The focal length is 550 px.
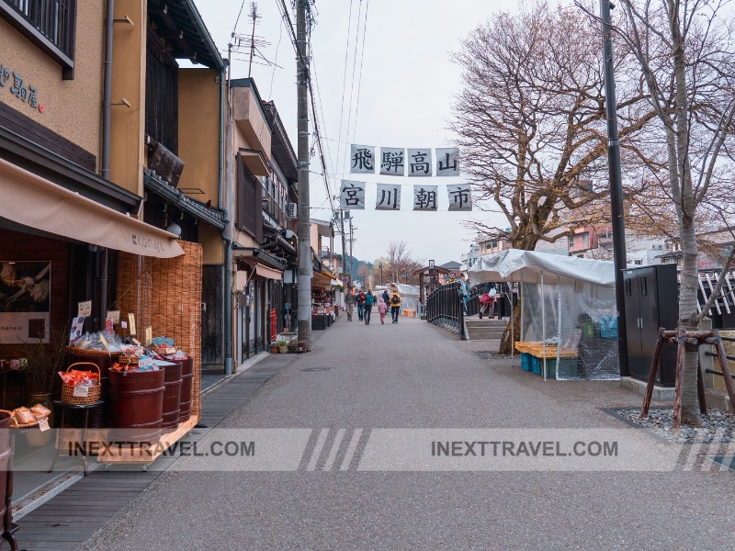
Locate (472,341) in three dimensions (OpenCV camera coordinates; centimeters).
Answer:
(371, 233, 1977)

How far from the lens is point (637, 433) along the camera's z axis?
22.0 ft

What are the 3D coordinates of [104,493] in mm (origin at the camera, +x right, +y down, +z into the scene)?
(-2272, 1883, 4656)

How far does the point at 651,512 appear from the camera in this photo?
4.24 metres

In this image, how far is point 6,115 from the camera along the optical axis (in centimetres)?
483

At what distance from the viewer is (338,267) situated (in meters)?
63.3

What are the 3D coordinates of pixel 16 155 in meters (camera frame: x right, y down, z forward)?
(-2.86, -0.98, 4.36)

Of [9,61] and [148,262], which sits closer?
[9,61]

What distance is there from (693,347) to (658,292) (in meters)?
2.11

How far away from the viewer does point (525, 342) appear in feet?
40.0

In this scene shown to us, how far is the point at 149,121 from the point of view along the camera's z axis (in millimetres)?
9342

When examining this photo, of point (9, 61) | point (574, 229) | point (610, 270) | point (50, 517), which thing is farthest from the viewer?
point (574, 229)

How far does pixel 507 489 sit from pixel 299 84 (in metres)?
14.6

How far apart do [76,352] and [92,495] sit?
1.40m

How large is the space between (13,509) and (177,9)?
323 inches

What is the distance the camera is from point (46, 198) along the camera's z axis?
3.55 m

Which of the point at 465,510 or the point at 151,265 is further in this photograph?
the point at 151,265

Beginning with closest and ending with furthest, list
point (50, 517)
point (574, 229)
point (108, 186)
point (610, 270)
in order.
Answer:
point (50, 517)
point (108, 186)
point (610, 270)
point (574, 229)

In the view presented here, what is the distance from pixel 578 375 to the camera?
444 inches

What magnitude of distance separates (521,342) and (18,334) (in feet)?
32.2

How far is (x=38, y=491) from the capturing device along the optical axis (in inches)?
179

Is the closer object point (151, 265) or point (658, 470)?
point (658, 470)

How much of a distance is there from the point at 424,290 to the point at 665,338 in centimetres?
3434
